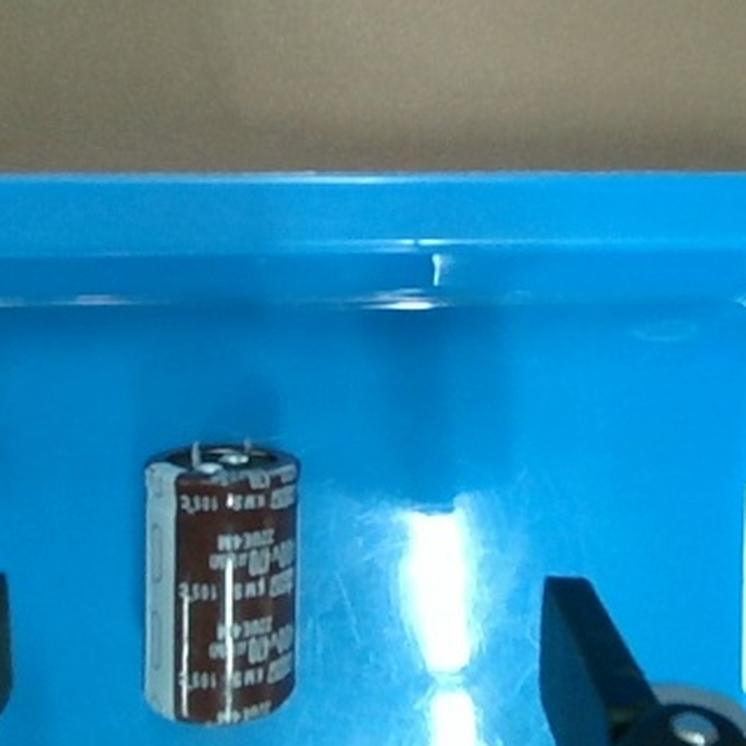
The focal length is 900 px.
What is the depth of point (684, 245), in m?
0.165
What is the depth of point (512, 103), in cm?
19.5
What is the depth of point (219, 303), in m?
0.189
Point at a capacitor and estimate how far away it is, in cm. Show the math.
Location: (221, 582)
Edge pixels: (221, 445), (221, 723)
Apparent size = 723 - 445 = 278 px
True size ≈ 5.1 cm
Distance = focal length × true size / apparent size = 900 × 5.1 / 278 = 16.5 cm
